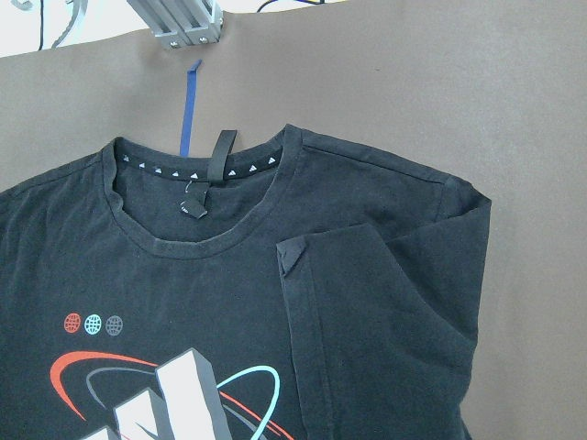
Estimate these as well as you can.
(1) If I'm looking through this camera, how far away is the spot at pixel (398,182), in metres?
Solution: 0.347 m
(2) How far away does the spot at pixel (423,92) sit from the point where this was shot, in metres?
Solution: 0.367 m
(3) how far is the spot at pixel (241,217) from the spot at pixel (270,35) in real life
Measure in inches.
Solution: 7.4 in
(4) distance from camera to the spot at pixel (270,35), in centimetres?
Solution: 42.1 cm
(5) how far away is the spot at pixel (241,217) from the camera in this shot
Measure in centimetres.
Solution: 37.8 cm
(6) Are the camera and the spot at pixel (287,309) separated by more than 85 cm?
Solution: no
